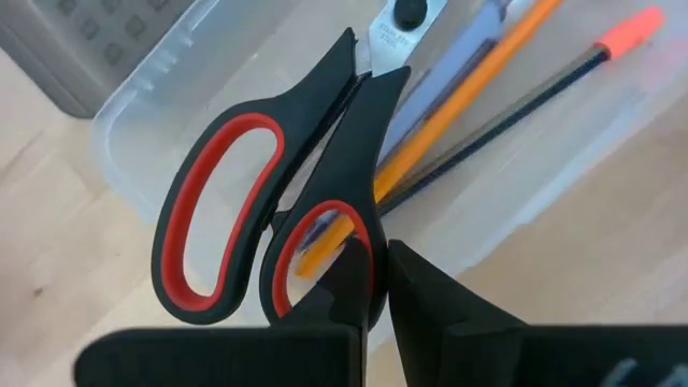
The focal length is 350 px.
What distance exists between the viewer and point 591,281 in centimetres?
14.7

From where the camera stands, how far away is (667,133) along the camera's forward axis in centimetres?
14.2

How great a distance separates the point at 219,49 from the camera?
0.151 m

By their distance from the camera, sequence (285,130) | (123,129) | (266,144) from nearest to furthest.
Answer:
(285,130) → (123,129) → (266,144)

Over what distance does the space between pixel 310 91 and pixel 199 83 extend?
0.077m

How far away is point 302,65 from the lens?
15.4cm

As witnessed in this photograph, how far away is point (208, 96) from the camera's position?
15.8cm

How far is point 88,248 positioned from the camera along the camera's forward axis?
6.78 inches

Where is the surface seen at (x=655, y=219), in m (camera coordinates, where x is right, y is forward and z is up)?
(0.129, 0.144, -0.010)

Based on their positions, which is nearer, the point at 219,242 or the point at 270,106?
the point at 270,106

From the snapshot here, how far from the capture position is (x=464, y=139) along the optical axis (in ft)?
0.484

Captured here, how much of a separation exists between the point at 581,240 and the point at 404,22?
118mm

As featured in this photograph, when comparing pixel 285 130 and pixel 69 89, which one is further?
pixel 69 89

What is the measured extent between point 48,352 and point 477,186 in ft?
0.743

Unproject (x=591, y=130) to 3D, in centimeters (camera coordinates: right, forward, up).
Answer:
(10.3, 14.5, 2.8)

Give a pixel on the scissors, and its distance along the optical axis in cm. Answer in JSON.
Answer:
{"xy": [269, 215], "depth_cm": 10.4}

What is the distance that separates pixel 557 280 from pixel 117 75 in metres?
0.216

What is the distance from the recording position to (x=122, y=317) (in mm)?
171
